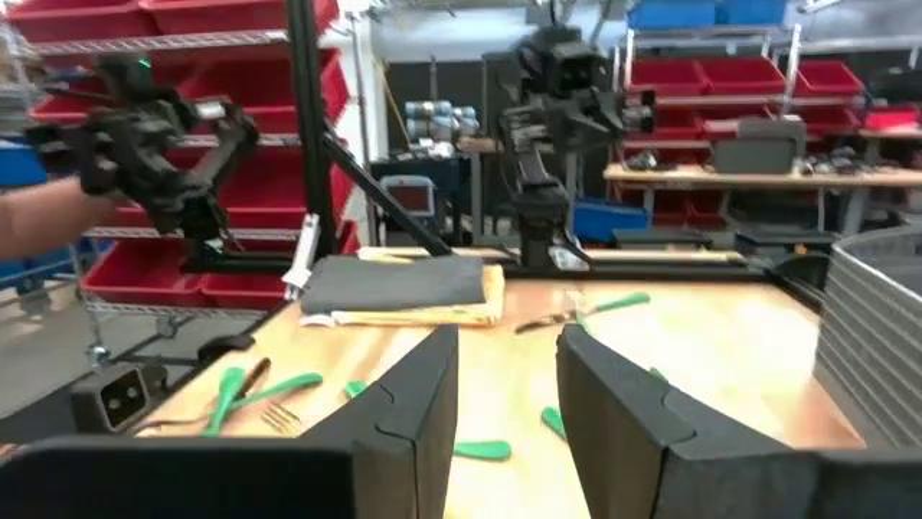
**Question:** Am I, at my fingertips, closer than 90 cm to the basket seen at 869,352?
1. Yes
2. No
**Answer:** 1

